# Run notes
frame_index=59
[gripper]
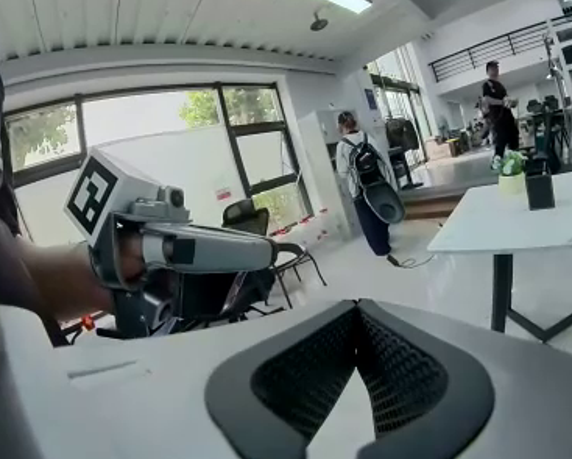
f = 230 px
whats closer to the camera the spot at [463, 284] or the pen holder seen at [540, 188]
pen holder seen at [540, 188]
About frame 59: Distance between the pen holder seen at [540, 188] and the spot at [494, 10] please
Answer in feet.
24.6
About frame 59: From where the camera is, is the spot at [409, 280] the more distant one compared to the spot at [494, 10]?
No
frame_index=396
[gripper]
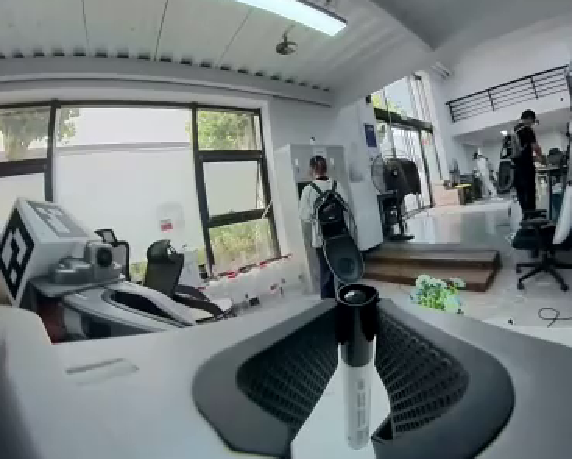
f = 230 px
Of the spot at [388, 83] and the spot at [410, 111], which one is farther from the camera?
spot at [410, 111]
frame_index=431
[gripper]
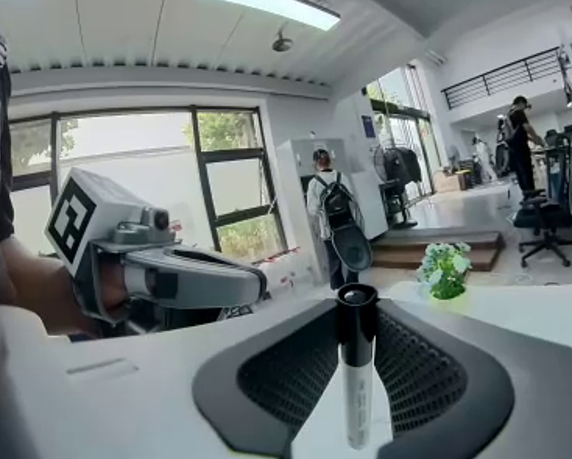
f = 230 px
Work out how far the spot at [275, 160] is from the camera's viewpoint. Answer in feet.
10.6
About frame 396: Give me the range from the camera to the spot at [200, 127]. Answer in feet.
9.6
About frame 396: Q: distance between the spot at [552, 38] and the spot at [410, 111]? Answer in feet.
15.3
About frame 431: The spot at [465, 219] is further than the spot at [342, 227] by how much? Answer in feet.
1.5
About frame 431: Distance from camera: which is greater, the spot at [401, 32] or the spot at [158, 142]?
spot at [158, 142]
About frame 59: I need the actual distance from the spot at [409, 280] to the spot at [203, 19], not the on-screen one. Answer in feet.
10.5
